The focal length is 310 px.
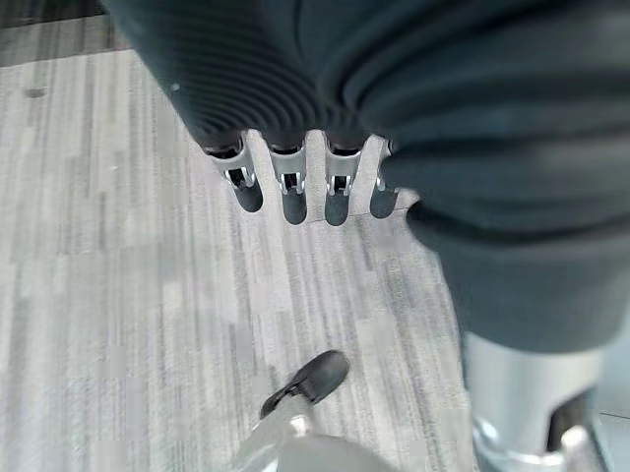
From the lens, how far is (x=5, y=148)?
0.611m

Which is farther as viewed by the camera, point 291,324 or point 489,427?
point 291,324

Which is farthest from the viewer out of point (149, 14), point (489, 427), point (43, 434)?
point (43, 434)

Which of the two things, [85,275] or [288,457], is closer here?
[288,457]

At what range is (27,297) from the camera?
538 mm

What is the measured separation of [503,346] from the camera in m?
0.079

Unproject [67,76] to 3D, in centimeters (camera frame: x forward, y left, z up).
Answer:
(67.4, 55.9, 39.2)

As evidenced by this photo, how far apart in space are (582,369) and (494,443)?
0.040 m

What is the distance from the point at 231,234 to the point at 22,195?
1.327 feet

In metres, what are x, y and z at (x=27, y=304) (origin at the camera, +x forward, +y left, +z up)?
(0.535, 0.512, -0.087)

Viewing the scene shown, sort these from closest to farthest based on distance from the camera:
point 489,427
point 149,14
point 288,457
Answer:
point 149,14
point 489,427
point 288,457

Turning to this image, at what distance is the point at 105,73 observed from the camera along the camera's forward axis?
687mm

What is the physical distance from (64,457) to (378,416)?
509mm

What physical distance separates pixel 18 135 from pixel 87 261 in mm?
322

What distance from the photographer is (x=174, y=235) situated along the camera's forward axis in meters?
0.598

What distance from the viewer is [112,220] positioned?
59.4 centimetres

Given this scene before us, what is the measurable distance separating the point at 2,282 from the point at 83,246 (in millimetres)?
141

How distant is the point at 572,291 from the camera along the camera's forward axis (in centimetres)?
6.4

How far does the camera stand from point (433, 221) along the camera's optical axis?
0.075 metres

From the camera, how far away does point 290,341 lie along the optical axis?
56.2cm

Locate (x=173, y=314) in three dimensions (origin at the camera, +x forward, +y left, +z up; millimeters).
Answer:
(555, 266, -108)

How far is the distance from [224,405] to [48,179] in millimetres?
554

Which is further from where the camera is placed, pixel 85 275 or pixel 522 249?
pixel 85 275
